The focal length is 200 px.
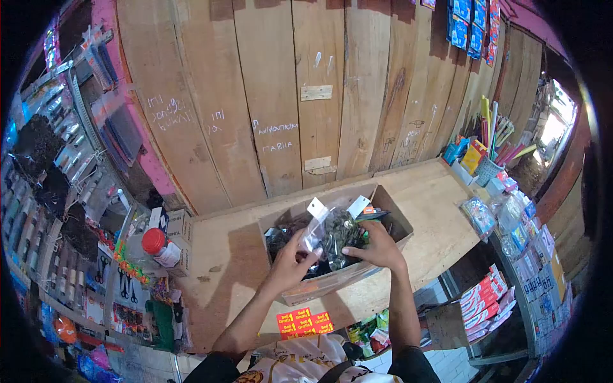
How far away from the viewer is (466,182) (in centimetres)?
90.3

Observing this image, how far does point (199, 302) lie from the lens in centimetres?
58.0

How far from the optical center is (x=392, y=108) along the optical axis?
0.762 meters

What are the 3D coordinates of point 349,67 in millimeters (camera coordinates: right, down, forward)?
(183, -447, 588)

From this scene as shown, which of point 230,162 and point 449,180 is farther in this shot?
point 449,180

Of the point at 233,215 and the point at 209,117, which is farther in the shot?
the point at 233,215

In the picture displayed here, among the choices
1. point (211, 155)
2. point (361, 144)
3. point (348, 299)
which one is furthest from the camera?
point (361, 144)

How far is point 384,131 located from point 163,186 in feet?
3.363

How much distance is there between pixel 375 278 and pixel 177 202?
2.917 ft

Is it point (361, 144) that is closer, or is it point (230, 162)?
point (230, 162)

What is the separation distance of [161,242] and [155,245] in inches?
1.01

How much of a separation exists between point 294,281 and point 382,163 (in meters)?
0.872

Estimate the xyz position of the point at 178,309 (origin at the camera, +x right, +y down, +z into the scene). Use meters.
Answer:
(-0.459, 0.451, 0.539)

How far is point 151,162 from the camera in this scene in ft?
1.968

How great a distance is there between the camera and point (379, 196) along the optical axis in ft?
1.920

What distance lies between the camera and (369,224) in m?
0.417

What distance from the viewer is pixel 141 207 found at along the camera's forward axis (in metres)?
0.732

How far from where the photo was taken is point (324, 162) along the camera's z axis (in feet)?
2.944

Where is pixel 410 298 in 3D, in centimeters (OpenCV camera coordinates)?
(24.8, 23.8, 33.4)

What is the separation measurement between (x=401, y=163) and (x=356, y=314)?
0.865 metres

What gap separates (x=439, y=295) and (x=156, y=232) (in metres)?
1.908

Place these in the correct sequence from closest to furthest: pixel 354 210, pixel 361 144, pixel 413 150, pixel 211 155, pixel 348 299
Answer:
pixel 354 210 < pixel 348 299 < pixel 211 155 < pixel 361 144 < pixel 413 150

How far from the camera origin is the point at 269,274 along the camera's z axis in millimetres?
357
